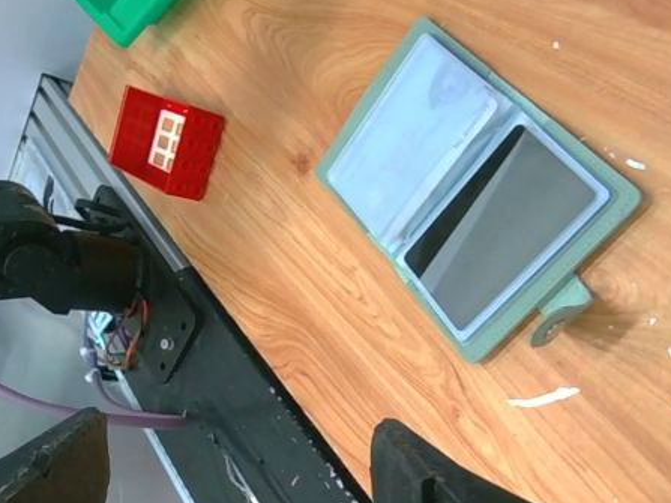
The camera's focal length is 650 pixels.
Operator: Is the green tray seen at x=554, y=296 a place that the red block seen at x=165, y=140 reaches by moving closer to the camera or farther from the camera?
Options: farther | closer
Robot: closer
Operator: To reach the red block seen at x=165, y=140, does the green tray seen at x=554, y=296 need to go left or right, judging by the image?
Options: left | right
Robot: left
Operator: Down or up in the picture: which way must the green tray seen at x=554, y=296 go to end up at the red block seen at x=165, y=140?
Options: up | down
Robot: up
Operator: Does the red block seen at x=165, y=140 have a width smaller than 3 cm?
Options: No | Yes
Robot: No
